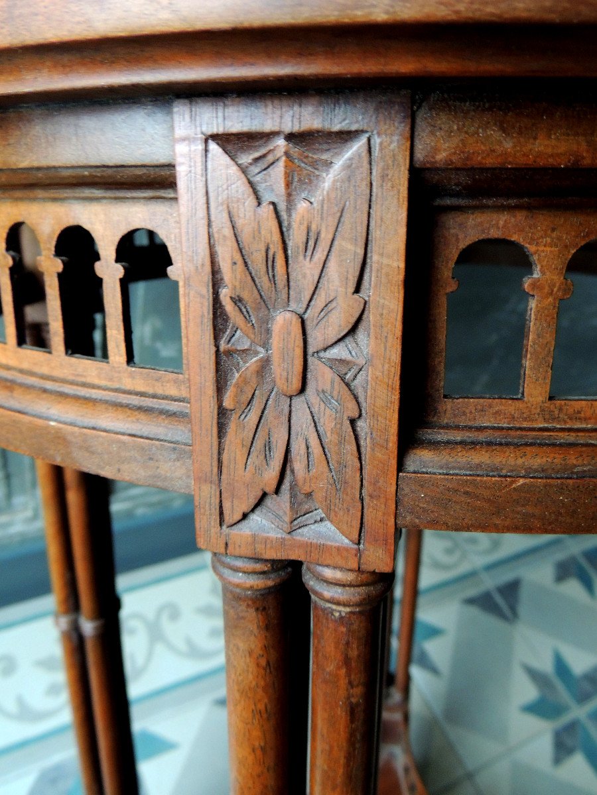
the carved corner block width, estimated: 5 cm.
the carved corner block / the oval carved center boss larger: The carved corner block.
the carved leaf motif seen at (x=331, y=250) actual length: 5 cm.
the carved corner block seen at (x=294, y=318) to the carved leaf motif seen at (x=331, y=250) dist: 2 cm.
